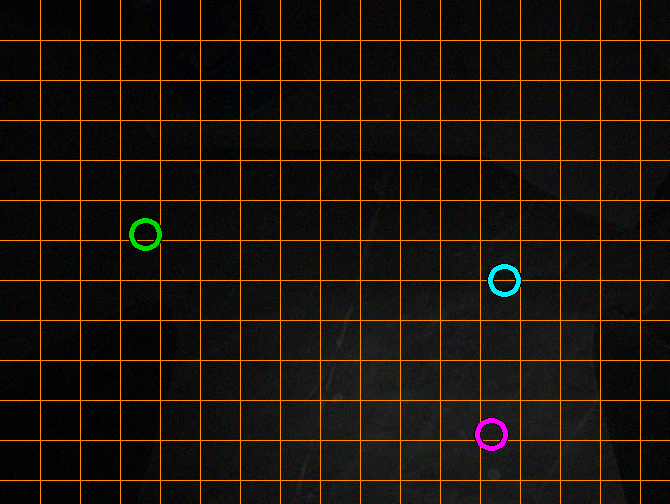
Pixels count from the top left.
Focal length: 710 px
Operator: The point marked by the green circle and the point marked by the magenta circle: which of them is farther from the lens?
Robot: It's the point marked by the green circle.
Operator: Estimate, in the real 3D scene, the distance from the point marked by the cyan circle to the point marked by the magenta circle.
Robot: It's about 9.7 centimetres.
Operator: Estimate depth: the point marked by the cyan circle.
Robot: Depth: 44.0 centimetres.
